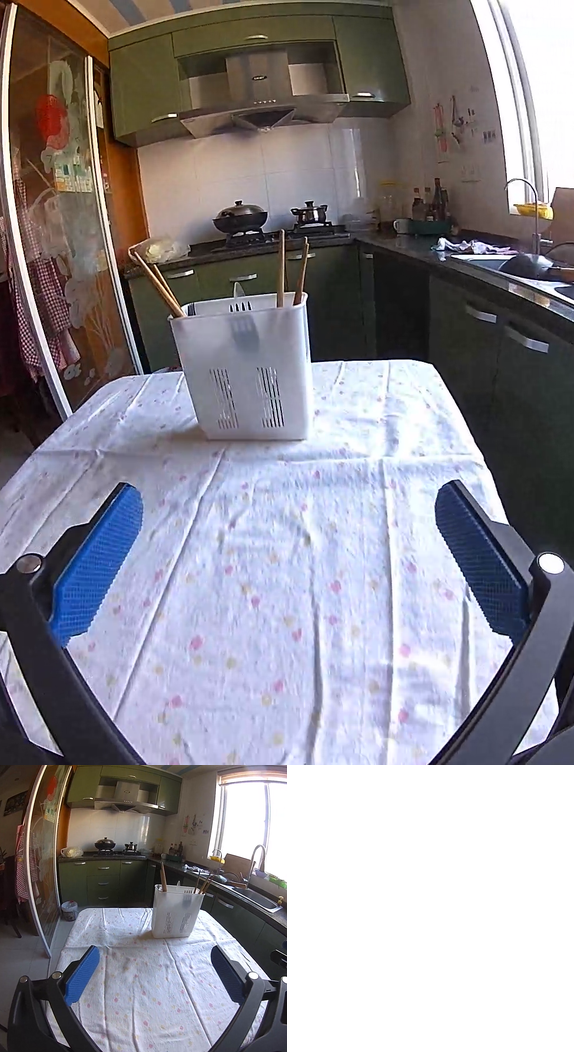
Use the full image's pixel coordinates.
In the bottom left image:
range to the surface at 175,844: 195 cm
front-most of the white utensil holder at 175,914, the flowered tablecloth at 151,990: the flowered tablecloth
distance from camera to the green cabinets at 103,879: 180 cm
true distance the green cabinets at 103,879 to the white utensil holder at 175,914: 161 cm
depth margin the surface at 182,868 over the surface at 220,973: 125 cm
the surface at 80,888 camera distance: 174 cm
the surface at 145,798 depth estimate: 183 cm
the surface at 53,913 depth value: 138 cm
